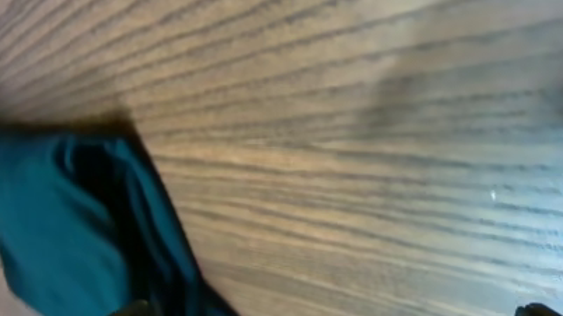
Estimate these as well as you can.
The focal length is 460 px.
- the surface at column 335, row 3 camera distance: 0.131 m
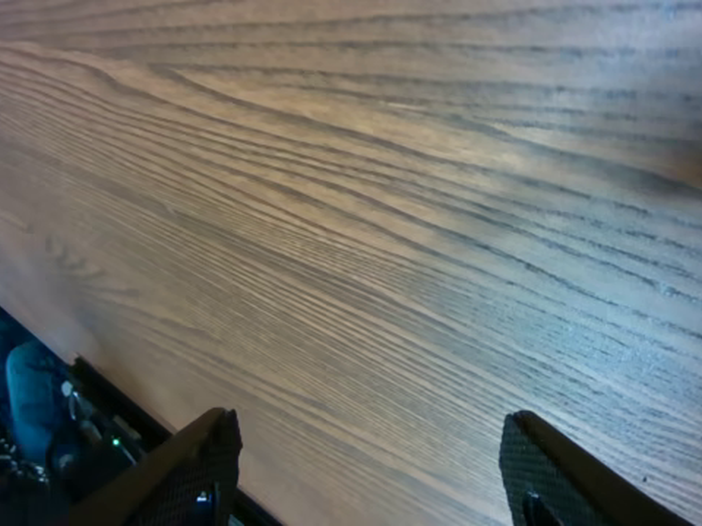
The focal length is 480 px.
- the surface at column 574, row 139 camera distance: 0.111 m
